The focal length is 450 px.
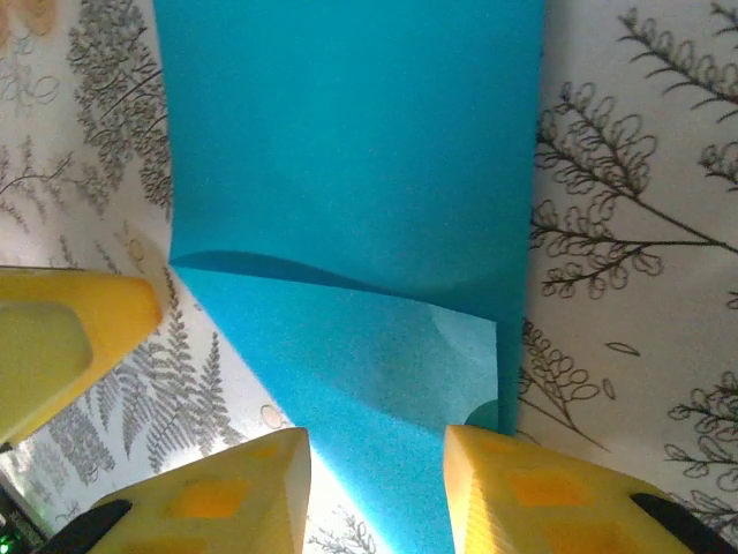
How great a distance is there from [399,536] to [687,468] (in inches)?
2.74

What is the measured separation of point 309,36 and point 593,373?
8.5cm

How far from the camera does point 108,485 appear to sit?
22.8 centimetres

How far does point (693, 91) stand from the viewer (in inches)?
2.39

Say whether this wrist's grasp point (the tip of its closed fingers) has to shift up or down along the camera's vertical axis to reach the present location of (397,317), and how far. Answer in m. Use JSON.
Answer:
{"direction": "up", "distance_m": 0.027}

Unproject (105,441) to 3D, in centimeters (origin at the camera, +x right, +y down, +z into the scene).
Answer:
(-12.8, 7.9, 21.3)

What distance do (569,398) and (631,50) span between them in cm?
5.7

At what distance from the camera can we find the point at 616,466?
80mm

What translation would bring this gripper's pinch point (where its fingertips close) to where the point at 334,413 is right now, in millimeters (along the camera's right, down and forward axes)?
(-11, -1, 22)

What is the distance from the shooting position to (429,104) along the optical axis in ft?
0.266

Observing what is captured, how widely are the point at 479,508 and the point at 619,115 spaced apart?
2.46 inches

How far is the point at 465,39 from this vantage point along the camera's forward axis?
0.074 meters

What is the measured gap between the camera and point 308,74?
0.094 m

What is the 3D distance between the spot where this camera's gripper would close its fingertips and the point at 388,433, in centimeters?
1.3

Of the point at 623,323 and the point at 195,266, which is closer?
the point at 623,323

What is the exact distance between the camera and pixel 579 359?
3.10 inches

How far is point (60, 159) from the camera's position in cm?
16.6

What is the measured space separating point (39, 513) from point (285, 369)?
322 mm

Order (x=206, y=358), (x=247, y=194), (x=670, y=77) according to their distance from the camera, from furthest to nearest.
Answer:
(x=206, y=358) > (x=247, y=194) > (x=670, y=77)

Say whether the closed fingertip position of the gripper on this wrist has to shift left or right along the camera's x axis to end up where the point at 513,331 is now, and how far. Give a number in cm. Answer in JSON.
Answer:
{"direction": "right", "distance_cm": 2.5}

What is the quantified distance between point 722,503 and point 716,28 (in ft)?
0.234

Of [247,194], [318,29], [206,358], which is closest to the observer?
[318,29]

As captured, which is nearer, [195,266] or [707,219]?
[707,219]

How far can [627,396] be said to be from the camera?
7.6cm

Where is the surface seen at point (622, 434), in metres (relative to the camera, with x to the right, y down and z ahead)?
(0.044, 0.028, 0.078)

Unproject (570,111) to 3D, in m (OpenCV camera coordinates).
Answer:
(0.031, -0.026, 0.070)

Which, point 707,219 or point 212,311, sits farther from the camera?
point 212,311
